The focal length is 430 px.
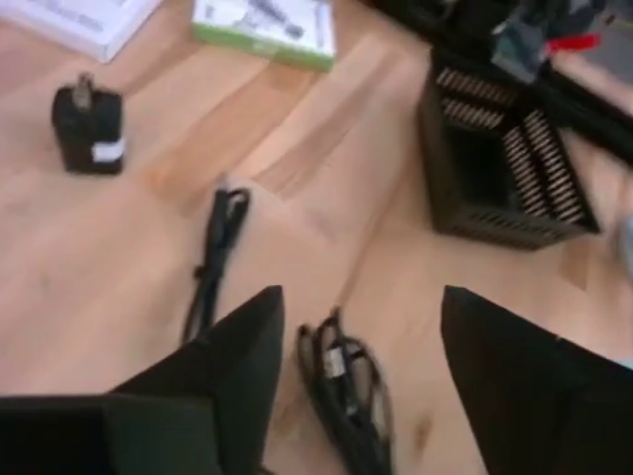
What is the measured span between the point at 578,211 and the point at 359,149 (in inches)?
6.30

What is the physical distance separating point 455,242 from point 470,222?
0.026 m

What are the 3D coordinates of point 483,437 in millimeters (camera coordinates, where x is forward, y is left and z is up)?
(85, -34, -40)

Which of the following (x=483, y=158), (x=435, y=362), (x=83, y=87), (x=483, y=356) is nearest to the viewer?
(x=483, y=356)

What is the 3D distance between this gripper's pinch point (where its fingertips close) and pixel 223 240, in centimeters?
14.5

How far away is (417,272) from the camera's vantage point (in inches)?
11.01

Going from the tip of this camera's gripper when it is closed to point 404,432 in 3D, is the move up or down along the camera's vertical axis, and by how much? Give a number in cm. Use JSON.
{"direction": "down", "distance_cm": 8.3}

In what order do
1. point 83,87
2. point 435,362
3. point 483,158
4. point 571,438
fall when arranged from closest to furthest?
1. point 571,438
2. point 83,87
3. point 435,362
4. point 483,158

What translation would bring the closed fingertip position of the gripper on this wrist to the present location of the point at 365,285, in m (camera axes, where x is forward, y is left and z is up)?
(0.153, -0.016, -0.012)

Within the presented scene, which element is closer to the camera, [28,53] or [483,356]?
[483,356]

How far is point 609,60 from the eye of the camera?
2.639 metres

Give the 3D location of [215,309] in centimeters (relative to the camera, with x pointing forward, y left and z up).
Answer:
(22.2, 5.2, -3.7)

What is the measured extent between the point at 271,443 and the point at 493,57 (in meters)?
0.409

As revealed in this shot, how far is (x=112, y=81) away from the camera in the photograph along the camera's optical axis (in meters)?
0.289

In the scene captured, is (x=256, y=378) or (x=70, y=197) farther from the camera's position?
(x=70, y=197)

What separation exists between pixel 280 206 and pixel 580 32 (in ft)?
1.185

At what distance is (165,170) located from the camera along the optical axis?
0.264 metres

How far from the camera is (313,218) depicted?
278 mm

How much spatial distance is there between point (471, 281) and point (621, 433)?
248 mm

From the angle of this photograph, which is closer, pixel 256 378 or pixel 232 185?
pixel 256 378

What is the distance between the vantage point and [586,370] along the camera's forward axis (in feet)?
0.211

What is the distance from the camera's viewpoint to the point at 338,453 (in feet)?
0.675

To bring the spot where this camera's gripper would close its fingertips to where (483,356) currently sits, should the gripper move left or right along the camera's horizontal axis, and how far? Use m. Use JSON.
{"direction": "right", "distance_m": 0.019}

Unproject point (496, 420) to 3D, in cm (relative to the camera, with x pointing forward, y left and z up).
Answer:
(8.0, -3.4, -3.5)

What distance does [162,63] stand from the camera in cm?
31.1

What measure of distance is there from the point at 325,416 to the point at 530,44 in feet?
1.379

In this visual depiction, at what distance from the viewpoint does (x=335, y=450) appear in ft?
0.675
